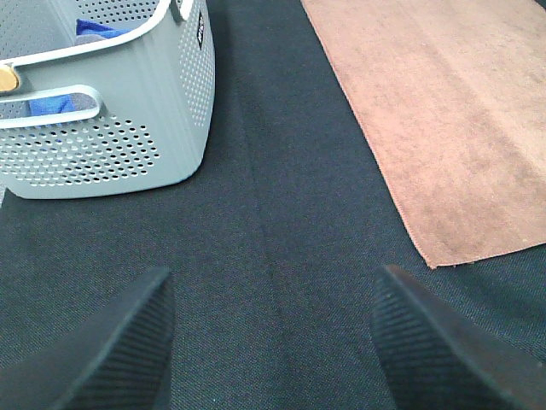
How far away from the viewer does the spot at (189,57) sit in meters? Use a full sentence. The distance from the camera to the spot at (189,57) comes out to 0.414m.
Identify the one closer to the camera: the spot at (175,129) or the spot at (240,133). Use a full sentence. Checking the spot at (175,129) against the spot at (240,133), the one with less depth is the spot at (175,129).
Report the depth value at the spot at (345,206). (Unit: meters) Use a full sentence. In camera coordinates, the spot at (345,206) has a depth of 0.420m.
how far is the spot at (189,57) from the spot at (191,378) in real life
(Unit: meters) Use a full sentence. The estimated distance from the spot at (189,57) to the spot at (191,378) is 0.288m.
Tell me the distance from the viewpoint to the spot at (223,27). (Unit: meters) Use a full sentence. The distance from the camera to the spot at (223,27) is 0.656m.
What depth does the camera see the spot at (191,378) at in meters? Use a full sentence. Relative to the camera, the spot at (191,378) sits at a depth of 0.328m.
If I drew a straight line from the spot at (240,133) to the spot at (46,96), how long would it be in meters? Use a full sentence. As the crow flies, the spot at (240,133) to the spot at (46,96) is 0.217m.
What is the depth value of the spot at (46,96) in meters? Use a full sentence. From the lens, the spot at (46,96) is about 0.332m away.
